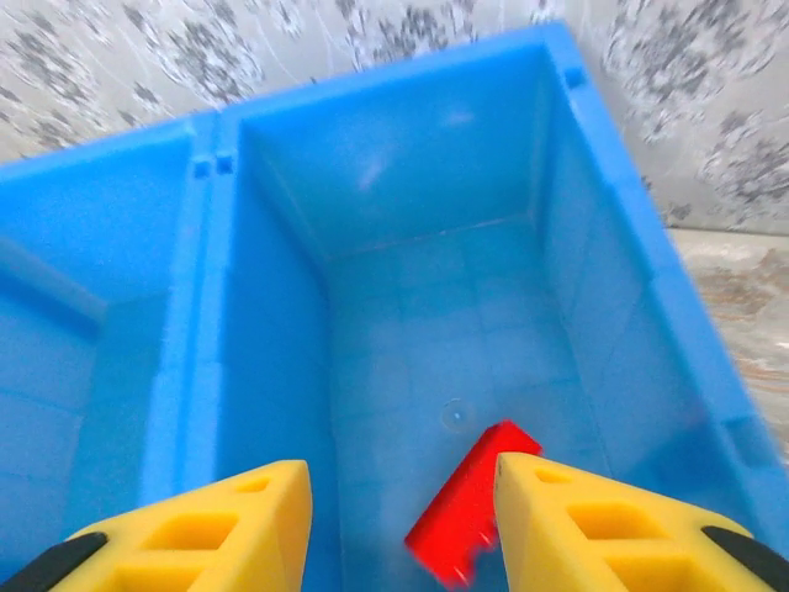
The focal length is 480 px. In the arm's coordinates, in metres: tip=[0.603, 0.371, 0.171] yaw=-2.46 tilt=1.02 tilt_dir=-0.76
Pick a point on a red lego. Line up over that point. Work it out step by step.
Red lego: at (456, 527)
Spot straight below the gripper: (458, 537)
Gap right in the image ≈ 0.000 m
Gap up in the image ≈ 0.003 m
Image right, in the arm's axes = (cos(yaw), sin(yaw)) = (cos(-2.46), sin(-2.46)) = (-0.777, -0.630)
Image up, in the arm's axes = (-sin(yaw), cos(yaw)) = (0.630, -0.777)
Move = gap right × image right + gap up × image up = 0.000 × (-0.777, -0.630) + 0.003 × (0.630, -0.777) = (0.002, -0.002) m
Target = tip + move = (0.603, 0.371) + (0.002, -0.002) = (0.605, 0.369) m
Distance to move = √(0.002² + (-0.002)²) = 0.003 m
Lined up already (within 0.02 m)? 0.003 < 0.02, so yes
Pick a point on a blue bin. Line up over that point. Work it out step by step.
Blue bin: at (343, 274)
Spot straight below the gripper: (458, 537)
Gap right in the image ≈ -0.060 m
Gap up in the image ≈ 0.145 m
Image right, in the arm's axes = (cos(yaw), sin(yaw)) = (cos(-2.46), sin(-2.46)) = (-0.777, -0.630)
Image up, in the arm's axes = (-sin(yaw), cos(yaw)) = (0.630, -0.777)
Move = gap right × image right + gap up × image up = -0.060 × (-0.777, -0.630) + 0.145 × (0.630, -0.777) = (0.138, -0.075) m
Target = tip + move = (0.603, 0.371) + (0.138, -0.075) = (0.741, 0.296) m
Distance to move = √(0.138² + (-0.075)²) = 0.157 m
Lined up already (within 0.02 m)? 0.157 ≥ 0.02, so no
